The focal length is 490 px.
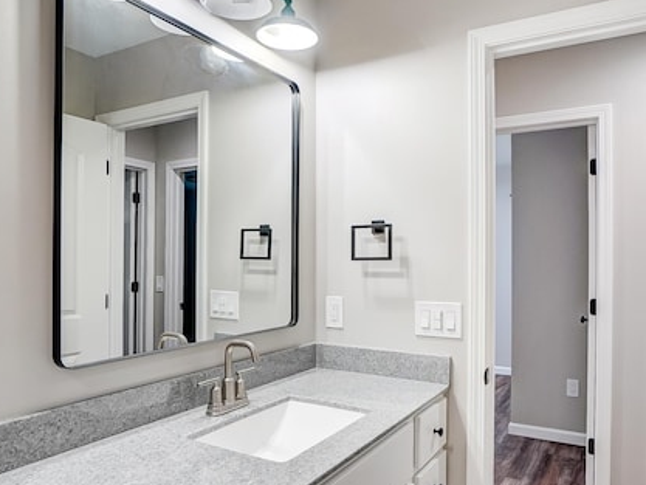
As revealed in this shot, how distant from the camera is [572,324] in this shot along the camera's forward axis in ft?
11.0

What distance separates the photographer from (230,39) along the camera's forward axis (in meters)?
1.72

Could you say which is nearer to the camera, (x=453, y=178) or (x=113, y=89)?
(x=113, y=89)

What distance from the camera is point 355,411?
1467mm

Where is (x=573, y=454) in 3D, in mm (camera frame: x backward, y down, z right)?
(-3196, 1440, 1706)

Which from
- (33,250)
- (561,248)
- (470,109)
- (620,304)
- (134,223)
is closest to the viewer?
(33,250)

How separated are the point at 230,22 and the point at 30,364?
4.03ft

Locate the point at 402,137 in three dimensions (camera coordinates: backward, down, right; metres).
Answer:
(-1.87, -0.40, 0.31)

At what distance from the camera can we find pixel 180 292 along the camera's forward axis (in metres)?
1.54

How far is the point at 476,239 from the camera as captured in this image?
1.70 meters

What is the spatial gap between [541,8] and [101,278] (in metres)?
1.61

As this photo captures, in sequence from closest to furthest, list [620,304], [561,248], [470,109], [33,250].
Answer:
[33,250] → [470,109] → [620,304] → [561,248]

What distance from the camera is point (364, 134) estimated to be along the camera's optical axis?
1.96m

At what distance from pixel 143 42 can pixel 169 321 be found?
31.5 inches

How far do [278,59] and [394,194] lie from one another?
2.25ft

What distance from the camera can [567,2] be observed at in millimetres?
1585

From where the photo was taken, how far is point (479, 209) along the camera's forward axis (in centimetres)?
169

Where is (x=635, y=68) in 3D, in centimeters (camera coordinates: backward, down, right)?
(-235, -85, 154)

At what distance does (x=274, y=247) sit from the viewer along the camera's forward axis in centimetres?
187

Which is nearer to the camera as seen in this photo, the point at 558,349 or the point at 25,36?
the point at 25,36

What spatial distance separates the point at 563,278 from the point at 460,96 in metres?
2.20

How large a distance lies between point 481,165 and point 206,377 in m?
1.16
